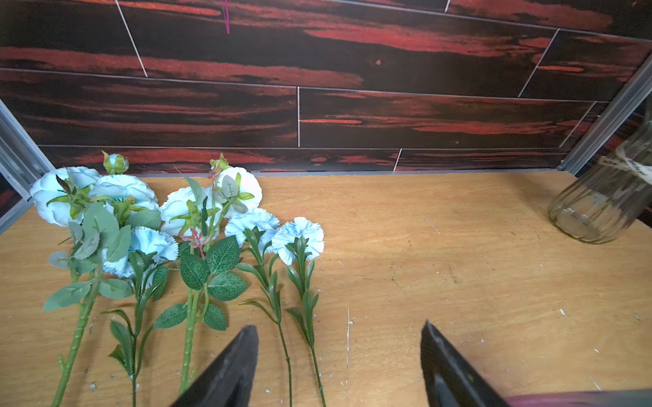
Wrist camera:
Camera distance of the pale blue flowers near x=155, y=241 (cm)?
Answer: 26.1 centimetres
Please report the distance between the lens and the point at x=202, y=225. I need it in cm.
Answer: 28.1 centimetres
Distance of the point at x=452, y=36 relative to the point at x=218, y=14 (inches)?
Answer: 13.9 inches
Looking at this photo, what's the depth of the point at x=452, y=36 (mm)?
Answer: 371 millimetres
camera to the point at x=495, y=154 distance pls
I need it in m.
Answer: 0.552 metres
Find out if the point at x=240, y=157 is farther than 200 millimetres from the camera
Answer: Yes
